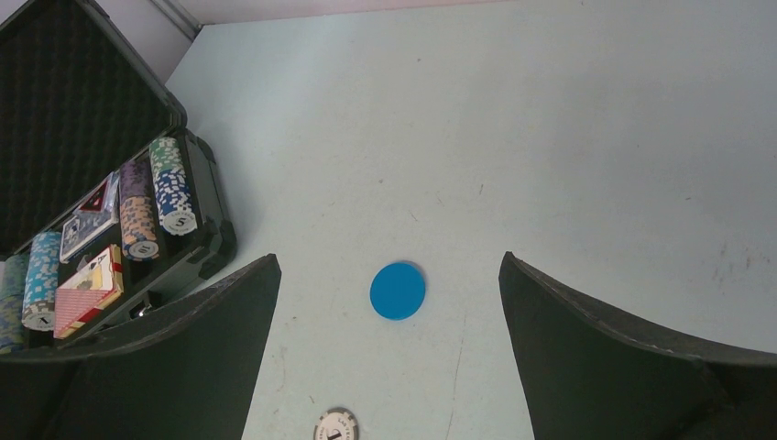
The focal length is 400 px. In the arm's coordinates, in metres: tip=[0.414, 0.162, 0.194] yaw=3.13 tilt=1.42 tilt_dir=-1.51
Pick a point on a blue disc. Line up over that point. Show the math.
Blue disc: pixel (398, 291)
Spot straight below the gripper: (489, 351)
Offset right in the image ≈ -0.072 m
Offset up in the image ≈ 0.056 m
Image right, in the arm's axes = (cos(yaw), sin(yaw)) = (cos(3.13), sin(3.13)) = (-1.000, 0.012)
Image up, in the arm's axes = (-sin(yaw), cos(yaw)) = (-0.012, -1.000)
Move = offset right × image right + offset up × image up = -0.072 × (-1.000, 0.012) + 0.056 × (-0.012, -1.000) = (0.071, -0.057) m
New position = tip + move = (0.414, 0.162) + (0.071, -0.057) = (0.485, 0.105) m
Length of the move = √(0.071² + (-0.057)²) = 0.091 m
Lined up already (within 0.02 m)? 0.091 ≥ 0.02, so no
